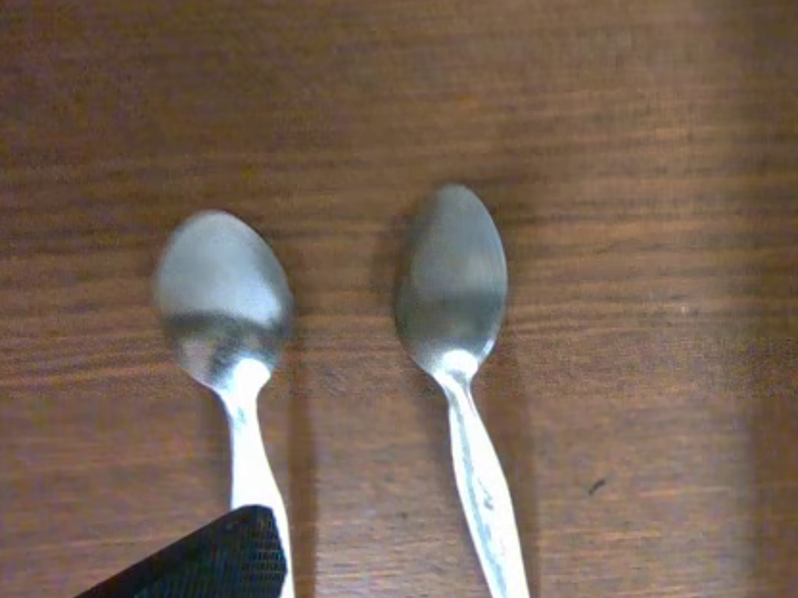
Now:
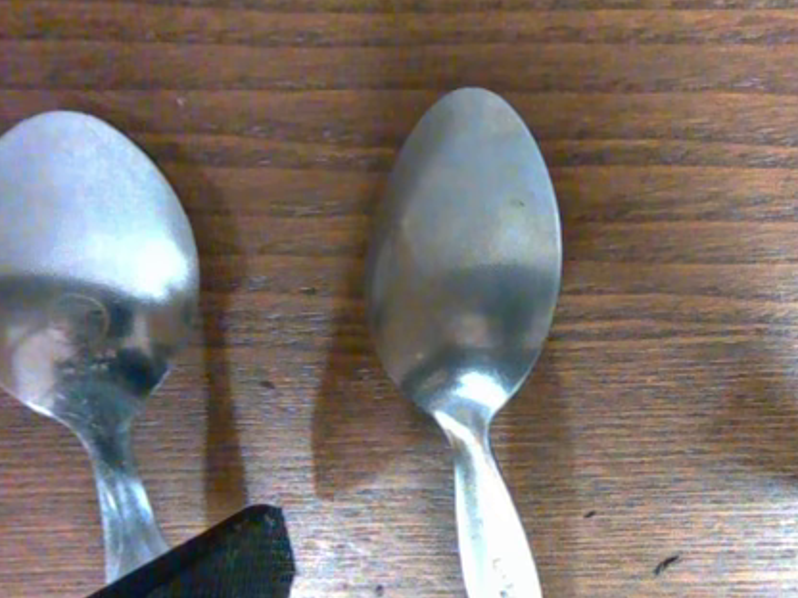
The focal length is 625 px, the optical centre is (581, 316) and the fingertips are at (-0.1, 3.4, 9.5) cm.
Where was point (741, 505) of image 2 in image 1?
[642, 441]
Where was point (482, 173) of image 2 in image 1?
[462, 234]
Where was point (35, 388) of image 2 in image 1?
[201, 371]
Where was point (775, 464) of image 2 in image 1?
[662, 411]
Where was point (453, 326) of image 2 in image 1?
[447, 324]
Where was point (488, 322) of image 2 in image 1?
[468, 321]
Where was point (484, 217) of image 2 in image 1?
[464, 260]
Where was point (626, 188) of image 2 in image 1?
[551, 238]
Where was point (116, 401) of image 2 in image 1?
[243, 380]
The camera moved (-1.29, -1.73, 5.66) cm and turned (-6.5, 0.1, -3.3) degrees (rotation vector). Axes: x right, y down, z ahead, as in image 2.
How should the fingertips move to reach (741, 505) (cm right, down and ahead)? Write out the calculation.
Same point in image 1: (642, 441)
Lens distortion: small
Without the rotation = (642, 441) rotated by (6.5, -0.1, 3.3) degrees = (635, 372)
Shift in y = 372 - 505 = -133 px
Pixels from centre = 372 - 316 = 56 px
Depth = (focal length * move down - pixels from centre * move ahead) / shift = (625 * (-1.73) - 56 * 5.66) / (-133) = (-1081.25 - 316.96) / (-133) = -1398.21 / (-133) = 10.5 cm
Right of the camera = (x - centre x) * depth / focal length = (741 - 581) * 10.5 / 625 = 2.7 cm
Down from the camera = (y - centre y) * depth / focal length = (505 - 316) * 10.5 / 625 = 3.2 cm
Offset = (right, down, depth) - fingertips = (2.7, 3.2, 10.5) - (-0.1, 3.4, 9.5) = (2.8, -0.2, 1.0) cm
Would closing now pinch that exact spot? maybe
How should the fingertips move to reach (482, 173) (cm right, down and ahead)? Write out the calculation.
Same point in image 1: (462, 234)
Lens distortion: small
Without the rotation = (462, 234) rotated by (6.5, -0.1, 3.3) degrees = (465, 153)
Shift in y = 153 - 173 = -20 px
Pixels from centre = 153 - 316 = -163 px
Depth = (focal length * move down - pixels from centre * move ahead) / shift = (625 * (-1.73) - (-163) * 5.66) / (-20) = (-1081.25 - (-922.58)) / (-20) = -158.67 / (-20) = 7.9 cm
Right of the camera = (x - centre x) * depth / focal length = (482 - 581) * 7.9 / 625 = -1.3 cm
Down from the camera = (y - centre y) * depth / focal length = (173 - 316) * 7.9 / 625 = -1.8 cm
Offset = (right, down, depth) - fingertips = (-1.3, -1.8, 7.9) - (-0.1, 3.4, 9.5) = (-1.2, -5.2, -1.6) cm
Would closing now pinch that exact spot? no
